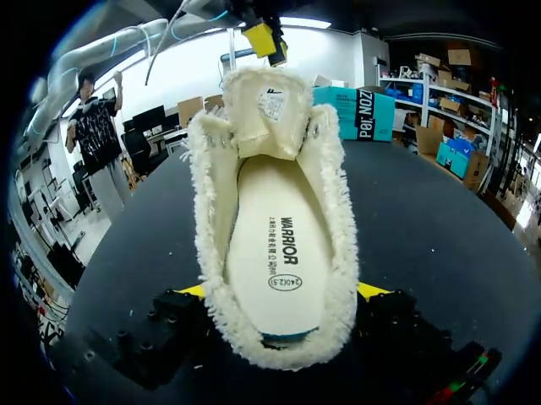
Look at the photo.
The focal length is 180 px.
### What depth would a depth sensor at the camera report for the insole at (x=275, y=245)?
A. 202mm
B. 105mm
B

### Is it the case that the tongue at (x=269, y=105) lies farther from the camera than the spot at pixel (x=191, y=76)?
A. Yes
B. No
B

### How far from the camera would you say the spot at pixel (x=406, y=282) is?
A. 177mm
B. 103mm
B

### Which is at a greater distance from the camera, the spot at pixel (x=242, y=286) or the spot at pixel (x=182, y=110)?
A. the spot at pixel (x=242, y=286)
B. the spot at pixel (x=182, y=110)
B

